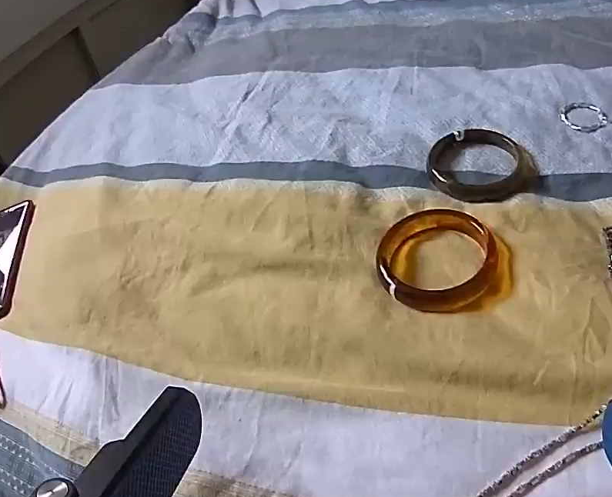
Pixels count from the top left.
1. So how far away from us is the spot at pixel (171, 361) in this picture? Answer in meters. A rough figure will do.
approx. 0.28m
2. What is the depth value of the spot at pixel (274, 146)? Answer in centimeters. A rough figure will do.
approx. 41cm
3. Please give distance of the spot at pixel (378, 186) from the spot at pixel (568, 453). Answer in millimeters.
approx. 226mm
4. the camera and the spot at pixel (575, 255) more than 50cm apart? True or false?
false
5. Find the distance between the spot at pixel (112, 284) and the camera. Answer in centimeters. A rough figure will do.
approx. 34cm
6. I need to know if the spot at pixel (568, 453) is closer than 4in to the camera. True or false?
false
